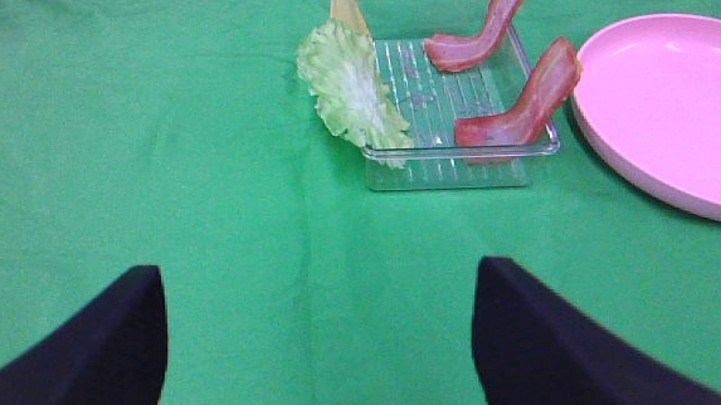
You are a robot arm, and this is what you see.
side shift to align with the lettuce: Right: 33 millimetres.
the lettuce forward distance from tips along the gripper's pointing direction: 305 millimetres.
